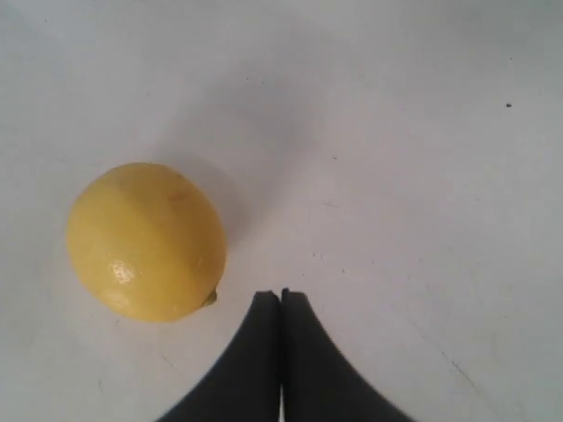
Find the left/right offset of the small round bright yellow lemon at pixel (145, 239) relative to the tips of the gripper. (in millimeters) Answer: I'd say 46 mm left.
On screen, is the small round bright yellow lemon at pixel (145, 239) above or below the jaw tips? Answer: The small round bright yellow lemon at pixel (145, 239) appears above the jaw tips in the frame.
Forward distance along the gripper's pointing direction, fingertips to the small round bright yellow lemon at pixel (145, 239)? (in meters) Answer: 0.045 m ahead.
